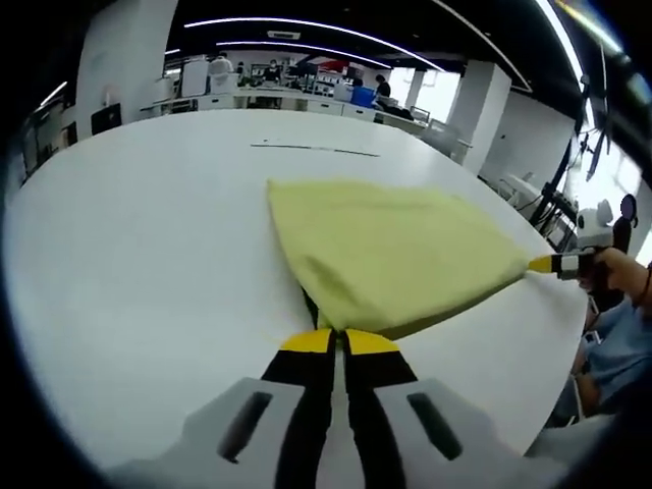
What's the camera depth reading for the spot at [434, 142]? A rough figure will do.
2.4 m
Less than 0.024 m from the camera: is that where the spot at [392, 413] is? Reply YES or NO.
NO
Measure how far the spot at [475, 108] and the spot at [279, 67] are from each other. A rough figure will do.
4.8 m
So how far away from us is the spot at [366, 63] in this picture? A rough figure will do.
4.8 m
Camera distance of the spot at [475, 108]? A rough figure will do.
2.9 m
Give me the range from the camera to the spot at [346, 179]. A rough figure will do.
0.3 m
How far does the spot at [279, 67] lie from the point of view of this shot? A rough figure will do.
4.2 m
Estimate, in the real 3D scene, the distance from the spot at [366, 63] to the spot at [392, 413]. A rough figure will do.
7.2 m
